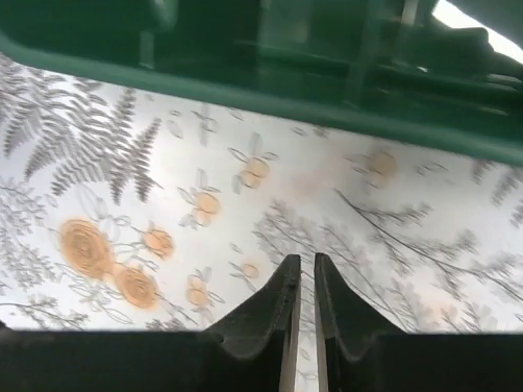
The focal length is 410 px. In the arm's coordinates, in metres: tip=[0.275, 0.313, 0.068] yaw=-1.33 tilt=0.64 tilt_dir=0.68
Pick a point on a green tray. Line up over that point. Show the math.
Green tray: at (505, 59)
Where the gripper would land: (341, 219)
Offset right in the picture ≈ 0.063 m
Offset up in the picture ≈ 0.072 m
Picture right, in the arm's axes = (cos(yaw), sin(yaw)) = (cos(-1.33), sin(-1.33)) = (0.238, -0.971)
Picture up, in the arm's axes = (-sin(yaw), cos(yaw)) = (0.971, 0.238)
Move = offset right · picture right + offset up · picture up = 0.063 · (0.238, -0.971) + 0.072 · (0.971, 0.238) = (0.085, -0.044) m
New position = tip + move = (0.275, 0.313) + (0.085, -0.044) = (0.360, 0.269) m
Length of the move = √(0.085² + (-0.044)²) = 0.096 m
Lined up before moving (within 0.02 m)? 0.096 ≥ 0.02, so no
